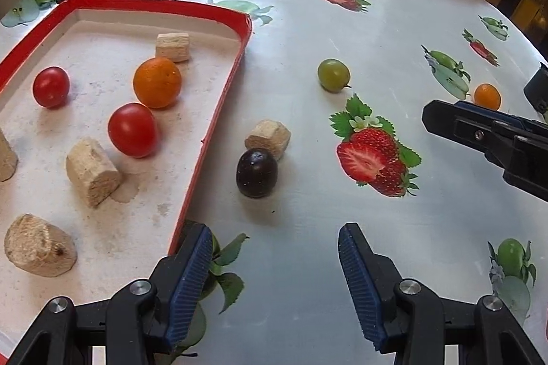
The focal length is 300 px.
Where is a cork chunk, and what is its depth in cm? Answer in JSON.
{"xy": [268, 138], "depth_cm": 17.7}
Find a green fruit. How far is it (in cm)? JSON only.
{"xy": [333, 74], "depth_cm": 22.9}
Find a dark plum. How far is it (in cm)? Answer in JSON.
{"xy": [256, 172], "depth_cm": 16.4}
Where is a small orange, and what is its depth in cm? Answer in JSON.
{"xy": [487, 96], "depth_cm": 26.5}
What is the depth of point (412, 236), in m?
0.182
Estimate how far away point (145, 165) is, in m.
0.174
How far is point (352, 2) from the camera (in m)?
0.355
